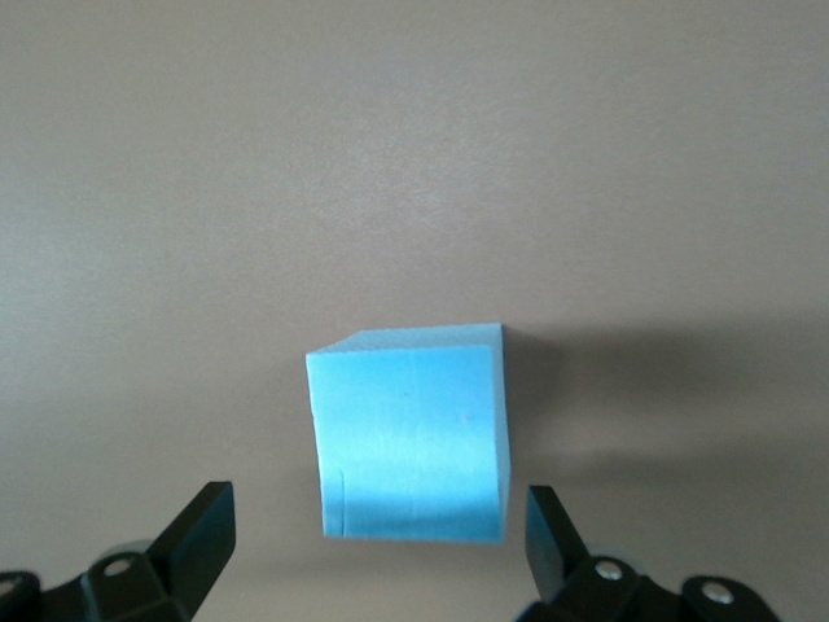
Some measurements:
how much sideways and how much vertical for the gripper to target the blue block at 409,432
Right 8 mm, up 27 mm
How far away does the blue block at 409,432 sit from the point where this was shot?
147 mm
